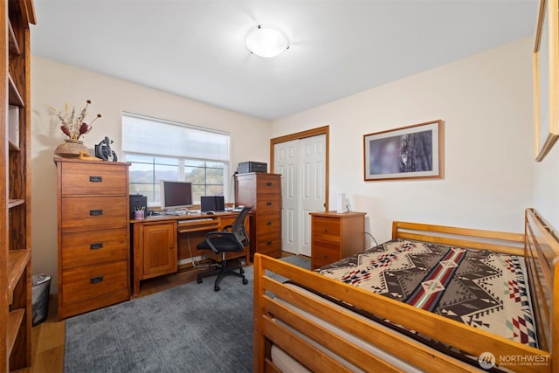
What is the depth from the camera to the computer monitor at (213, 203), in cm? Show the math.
Edge pixels: (200, 203), (224, 203)
Real size across the line of sight ≈ 36.1 cm
Size in the image = 224 - 200 = 24 px
Focal length ≈ 230 px
Distance from the camera = focal length × real size / size in the image = 230 × 36.1 / 24 = 346.0 cm
